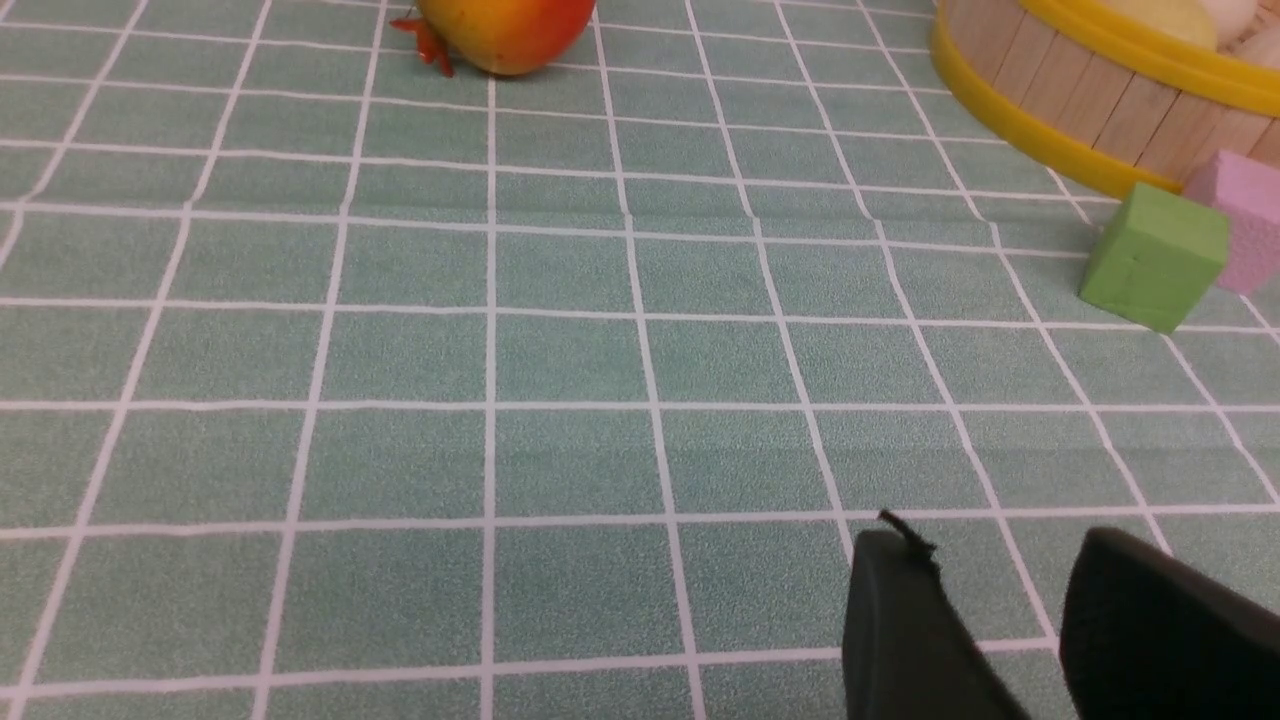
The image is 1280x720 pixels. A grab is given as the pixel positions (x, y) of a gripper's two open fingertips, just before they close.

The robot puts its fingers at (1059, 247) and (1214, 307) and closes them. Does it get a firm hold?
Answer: Yes

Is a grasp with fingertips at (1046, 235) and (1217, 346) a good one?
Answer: Yes

